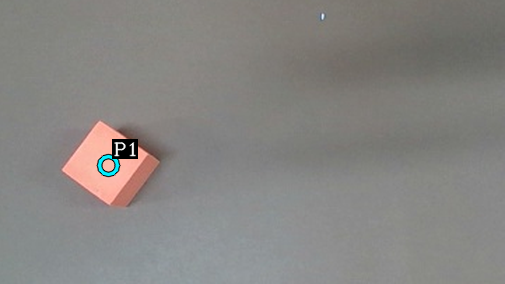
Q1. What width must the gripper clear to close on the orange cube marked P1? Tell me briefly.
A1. 78 millimeters

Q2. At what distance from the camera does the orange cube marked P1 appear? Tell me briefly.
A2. 530 millimeters, roughly.

